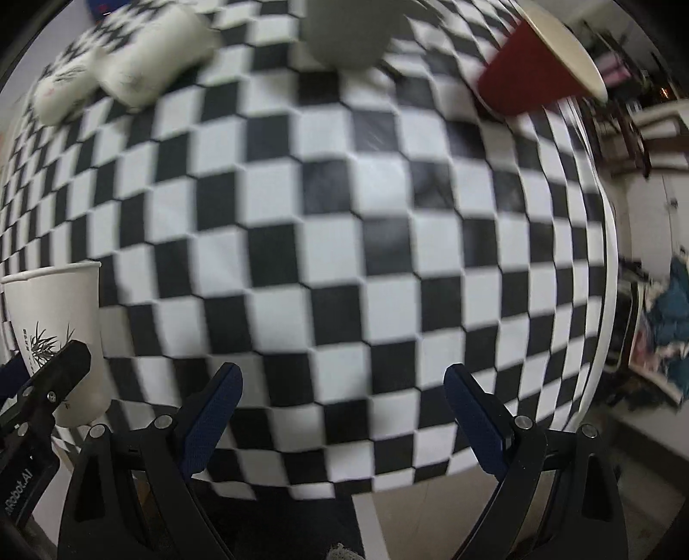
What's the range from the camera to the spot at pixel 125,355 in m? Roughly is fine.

I'd say 0.12 meters.

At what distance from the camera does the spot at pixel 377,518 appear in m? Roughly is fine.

0.15 meters or so.

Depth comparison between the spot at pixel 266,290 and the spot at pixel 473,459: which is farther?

The spot at pixel 473,459 is deeper.

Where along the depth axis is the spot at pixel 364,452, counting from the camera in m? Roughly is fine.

About 0.14 meters from the camera.

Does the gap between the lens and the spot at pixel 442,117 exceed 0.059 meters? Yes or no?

Yes

